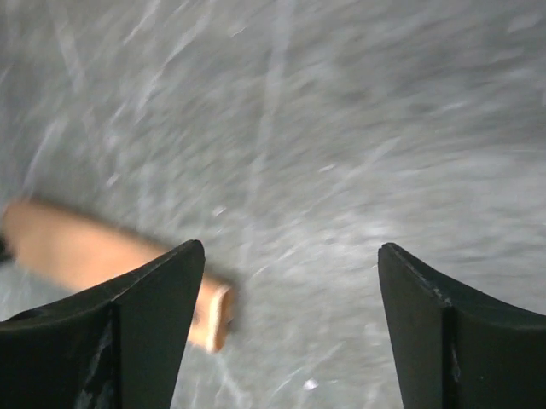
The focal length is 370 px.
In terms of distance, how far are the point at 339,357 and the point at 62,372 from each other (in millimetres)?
246

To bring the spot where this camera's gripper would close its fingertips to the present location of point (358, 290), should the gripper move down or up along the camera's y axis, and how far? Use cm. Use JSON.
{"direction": "down", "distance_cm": 4.2}

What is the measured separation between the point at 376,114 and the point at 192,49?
137 millimetres

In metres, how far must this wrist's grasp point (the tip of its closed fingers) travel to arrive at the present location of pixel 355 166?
0.10

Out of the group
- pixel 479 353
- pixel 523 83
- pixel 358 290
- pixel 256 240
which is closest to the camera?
pixel 479 353

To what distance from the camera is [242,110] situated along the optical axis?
25.6cm

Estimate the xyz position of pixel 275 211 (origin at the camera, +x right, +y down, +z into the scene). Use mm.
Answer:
(3, 5, 267)

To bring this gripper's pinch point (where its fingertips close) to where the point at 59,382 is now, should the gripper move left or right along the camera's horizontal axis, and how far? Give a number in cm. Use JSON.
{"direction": "left", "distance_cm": 4.3}

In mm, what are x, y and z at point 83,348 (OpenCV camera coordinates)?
(-35, 27, 72)

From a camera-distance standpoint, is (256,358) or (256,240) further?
(256,358)

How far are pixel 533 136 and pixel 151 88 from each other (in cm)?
25.7

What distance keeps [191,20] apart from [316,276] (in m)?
0.20

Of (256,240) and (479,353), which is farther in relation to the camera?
(256,240)

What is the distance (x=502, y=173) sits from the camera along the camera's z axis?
190 millimetres

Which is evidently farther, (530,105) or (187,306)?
(530,105)

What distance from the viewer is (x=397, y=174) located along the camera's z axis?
0.22m

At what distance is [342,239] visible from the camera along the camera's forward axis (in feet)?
0.82

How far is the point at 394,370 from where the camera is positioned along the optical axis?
0.848 feet

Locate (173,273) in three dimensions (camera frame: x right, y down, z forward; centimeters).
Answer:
(-3.1, 2.2, 11.9)

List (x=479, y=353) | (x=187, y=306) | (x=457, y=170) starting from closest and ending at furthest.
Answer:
(x=479, y=353) < (x=187, y=306) < (x=457, y=170)

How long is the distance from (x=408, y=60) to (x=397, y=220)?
94mm

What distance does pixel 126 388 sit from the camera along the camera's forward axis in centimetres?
8.8

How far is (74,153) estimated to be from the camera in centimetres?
35.2

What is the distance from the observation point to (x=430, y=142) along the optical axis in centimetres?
20.4

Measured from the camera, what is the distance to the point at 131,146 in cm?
31.6

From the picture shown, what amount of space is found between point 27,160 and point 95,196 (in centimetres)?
9.4

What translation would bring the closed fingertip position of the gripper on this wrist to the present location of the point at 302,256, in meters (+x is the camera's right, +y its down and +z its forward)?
(0.014, 0.019, 0.119)
